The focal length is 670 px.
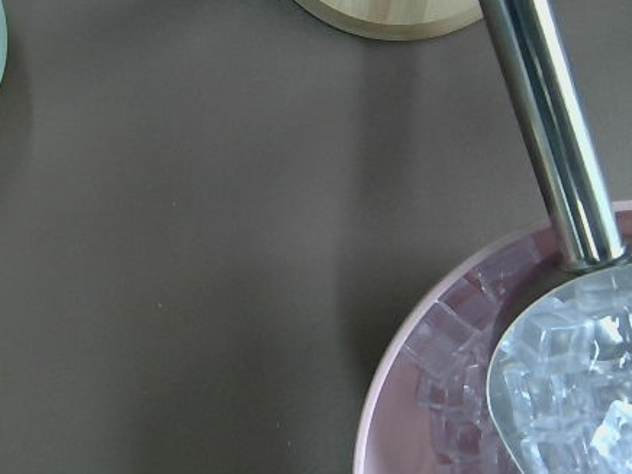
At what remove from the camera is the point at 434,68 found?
33.0cm

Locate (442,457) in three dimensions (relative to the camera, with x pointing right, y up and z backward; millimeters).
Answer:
(58, -101, -317)

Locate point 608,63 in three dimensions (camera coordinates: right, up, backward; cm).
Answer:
(14.0, 8.4, -33.1)

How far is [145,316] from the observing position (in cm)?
33.5

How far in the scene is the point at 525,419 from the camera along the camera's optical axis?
250mm

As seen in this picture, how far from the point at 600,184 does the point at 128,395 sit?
242mm

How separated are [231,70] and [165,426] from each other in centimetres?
18.2

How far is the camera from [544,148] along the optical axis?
0.206m

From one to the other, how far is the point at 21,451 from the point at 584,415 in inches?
10.46

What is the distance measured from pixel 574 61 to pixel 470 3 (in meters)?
0.059

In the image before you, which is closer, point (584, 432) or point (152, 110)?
point (584, 432)

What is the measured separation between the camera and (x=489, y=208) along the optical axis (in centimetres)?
33.4

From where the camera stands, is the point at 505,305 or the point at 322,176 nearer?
the point at 505,305

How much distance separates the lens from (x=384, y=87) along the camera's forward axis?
0.331 m

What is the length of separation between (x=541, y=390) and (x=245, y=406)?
14.9 cm

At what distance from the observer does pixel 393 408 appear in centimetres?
28.8

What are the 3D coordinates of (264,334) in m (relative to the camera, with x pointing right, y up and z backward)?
(-0.026, -0.048, -0.336)

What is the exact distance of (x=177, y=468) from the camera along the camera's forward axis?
33.9 centimetres

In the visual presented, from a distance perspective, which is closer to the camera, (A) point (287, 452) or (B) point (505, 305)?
(B) point (505, 305)

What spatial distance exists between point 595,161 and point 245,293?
18.2 centimetres

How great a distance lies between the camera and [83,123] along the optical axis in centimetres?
33.0
